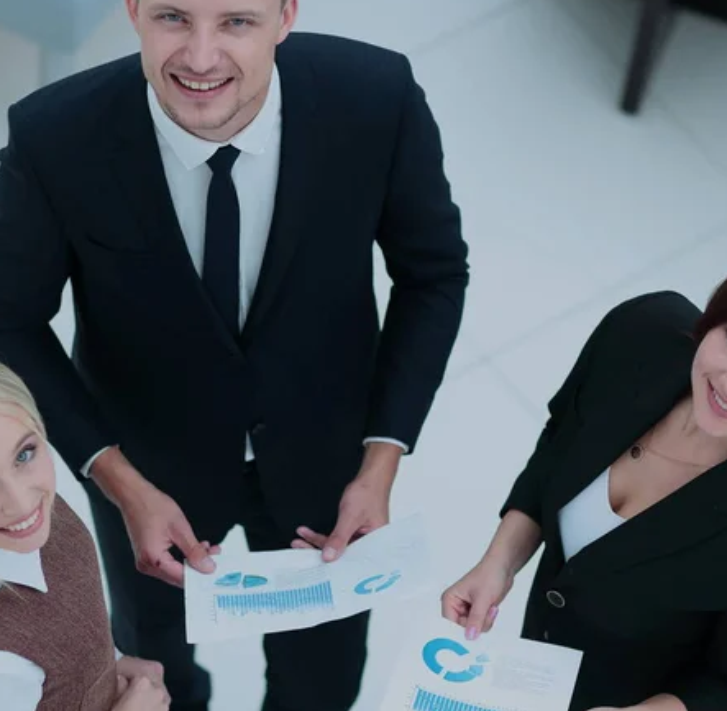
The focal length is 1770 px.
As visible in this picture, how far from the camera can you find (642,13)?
4575 mm

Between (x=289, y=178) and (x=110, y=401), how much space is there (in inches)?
21.9

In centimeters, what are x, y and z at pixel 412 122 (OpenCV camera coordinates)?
(7, -35, 264)

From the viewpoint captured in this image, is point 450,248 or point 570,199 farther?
point 570,199

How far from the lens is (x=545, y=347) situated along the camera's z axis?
4333mm

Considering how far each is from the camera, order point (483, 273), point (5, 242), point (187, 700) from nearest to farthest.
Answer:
point (5, 242)
point (187, 700)
point (483, 273)

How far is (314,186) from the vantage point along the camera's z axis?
261 centimetres

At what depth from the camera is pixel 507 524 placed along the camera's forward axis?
284 cm

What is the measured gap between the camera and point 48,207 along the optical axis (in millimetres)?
2582

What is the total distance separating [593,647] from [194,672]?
1.00 metres

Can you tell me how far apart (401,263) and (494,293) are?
158 centimetres

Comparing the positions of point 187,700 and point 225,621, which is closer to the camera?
point 225,621

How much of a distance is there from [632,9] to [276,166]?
8.76 feet

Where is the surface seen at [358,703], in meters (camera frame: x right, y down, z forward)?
(-0.01, 0.74, 3.74)

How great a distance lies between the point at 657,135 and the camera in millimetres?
4719

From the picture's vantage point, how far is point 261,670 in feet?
12.3

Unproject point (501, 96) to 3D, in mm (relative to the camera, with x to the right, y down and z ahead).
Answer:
(371, -698, 4768)

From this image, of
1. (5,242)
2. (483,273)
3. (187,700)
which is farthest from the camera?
(483,273)

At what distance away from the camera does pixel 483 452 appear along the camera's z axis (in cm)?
415

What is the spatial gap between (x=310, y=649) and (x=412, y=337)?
722mm

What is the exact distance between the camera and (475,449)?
4153mm

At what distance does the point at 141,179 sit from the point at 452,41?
8.02 ft

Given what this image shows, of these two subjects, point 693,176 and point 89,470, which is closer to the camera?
point 89,470
